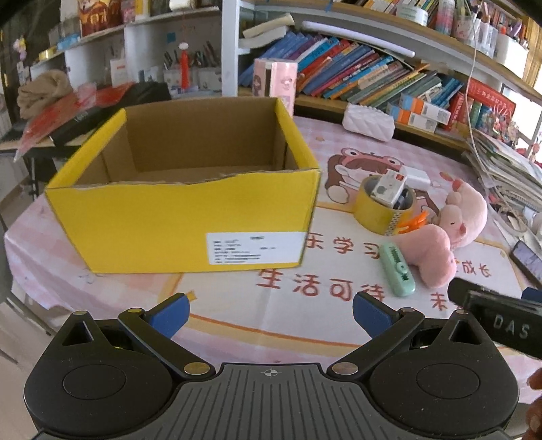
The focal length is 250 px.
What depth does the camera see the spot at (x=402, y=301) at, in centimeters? 24.1 cm from the camera.
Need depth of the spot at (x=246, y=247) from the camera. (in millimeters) Depth: 231 mm.
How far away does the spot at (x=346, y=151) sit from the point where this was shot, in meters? It's 0.483 m away.
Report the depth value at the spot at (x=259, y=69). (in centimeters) About 39.0 cm from the camera.
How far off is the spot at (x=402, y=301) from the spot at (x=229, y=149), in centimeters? 32.7 cm or so.
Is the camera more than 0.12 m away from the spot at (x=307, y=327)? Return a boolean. true
